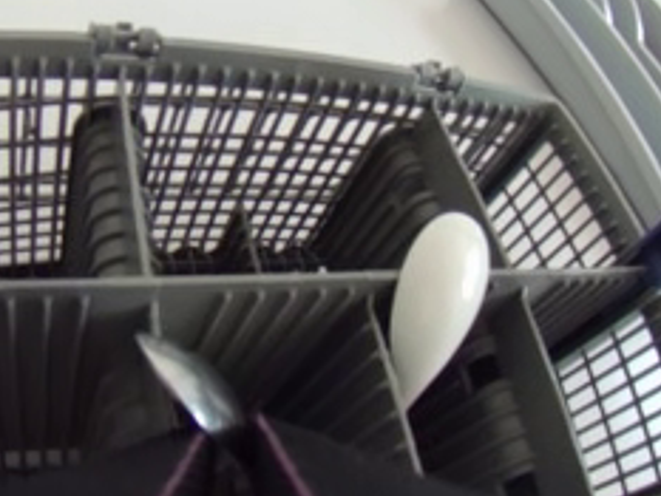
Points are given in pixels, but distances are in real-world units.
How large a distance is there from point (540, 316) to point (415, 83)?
8.1 cm

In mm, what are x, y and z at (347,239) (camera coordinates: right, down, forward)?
(6, -3, 221)

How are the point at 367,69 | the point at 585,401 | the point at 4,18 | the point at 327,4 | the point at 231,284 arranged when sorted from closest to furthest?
the point at 231,284
the point at 367,69
the point at 585,401
the point at 4,18
the point at 327,4

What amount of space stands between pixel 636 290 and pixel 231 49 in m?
0.145

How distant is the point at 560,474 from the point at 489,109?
0.123 metres

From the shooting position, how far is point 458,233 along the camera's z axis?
143mm

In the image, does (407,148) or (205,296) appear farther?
(407,148)

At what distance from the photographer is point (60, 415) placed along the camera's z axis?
0.159 m

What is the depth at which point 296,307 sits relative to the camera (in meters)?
0.143

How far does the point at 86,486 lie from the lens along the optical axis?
6.1 cm

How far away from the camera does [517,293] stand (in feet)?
0.552

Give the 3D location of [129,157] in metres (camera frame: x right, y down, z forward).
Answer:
(-0.049, -0.022, 0.150)

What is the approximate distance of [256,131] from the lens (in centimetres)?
19.1

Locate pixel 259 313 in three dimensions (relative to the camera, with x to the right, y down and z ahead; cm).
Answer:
(-1.6, 1.4, 14.1)

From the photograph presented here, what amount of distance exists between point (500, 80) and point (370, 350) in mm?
375

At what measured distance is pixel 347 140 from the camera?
20.8 cm

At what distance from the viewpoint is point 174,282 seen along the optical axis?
126mm

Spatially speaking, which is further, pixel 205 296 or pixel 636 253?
pixel 636 253

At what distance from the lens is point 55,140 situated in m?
0.165

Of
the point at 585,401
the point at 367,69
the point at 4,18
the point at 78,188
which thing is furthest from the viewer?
the point at 4,18

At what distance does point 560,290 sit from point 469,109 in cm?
7.1

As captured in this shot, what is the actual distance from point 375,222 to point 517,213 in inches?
2.50

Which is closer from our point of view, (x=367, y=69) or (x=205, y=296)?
(x=205, y=296)
